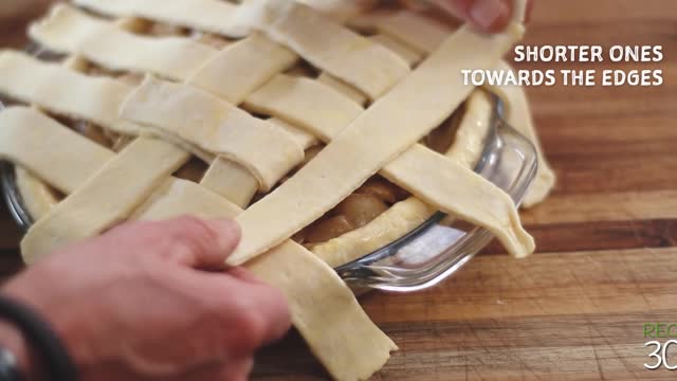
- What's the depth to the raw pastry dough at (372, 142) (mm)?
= 626
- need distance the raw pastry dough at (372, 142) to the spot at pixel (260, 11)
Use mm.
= 123
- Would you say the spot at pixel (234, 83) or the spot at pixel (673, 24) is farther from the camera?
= spot at pixel (673, 24)
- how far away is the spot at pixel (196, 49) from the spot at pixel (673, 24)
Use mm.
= 340
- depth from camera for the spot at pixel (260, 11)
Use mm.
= 698
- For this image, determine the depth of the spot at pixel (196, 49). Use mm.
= 685
